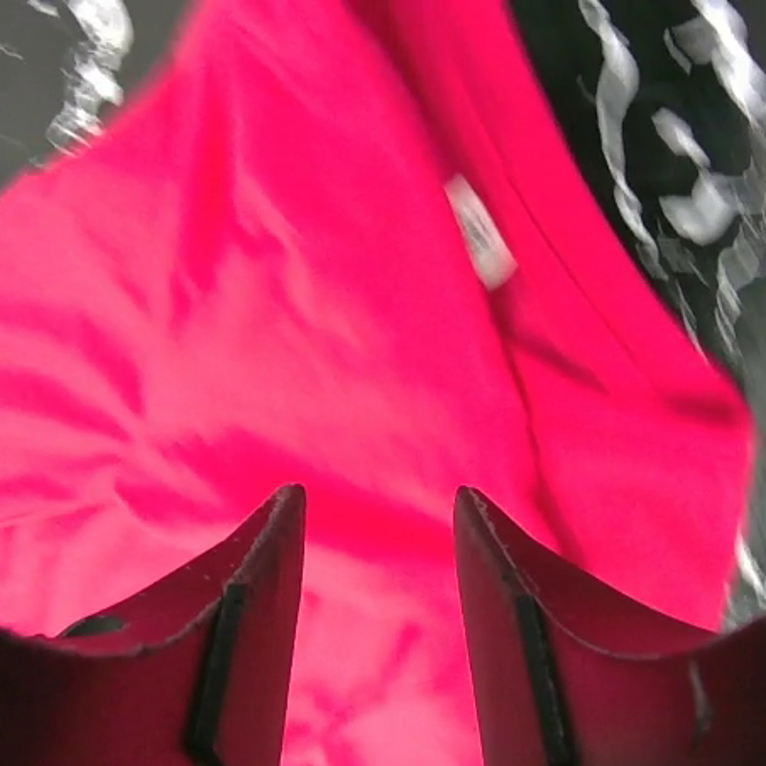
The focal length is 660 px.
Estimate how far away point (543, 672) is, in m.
0.066
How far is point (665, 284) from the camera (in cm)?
19.7
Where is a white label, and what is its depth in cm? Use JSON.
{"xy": [492, 261], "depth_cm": 20.6}
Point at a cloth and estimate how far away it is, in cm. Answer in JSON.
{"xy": [227, 305], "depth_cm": 23.7}
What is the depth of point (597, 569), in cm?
23.6
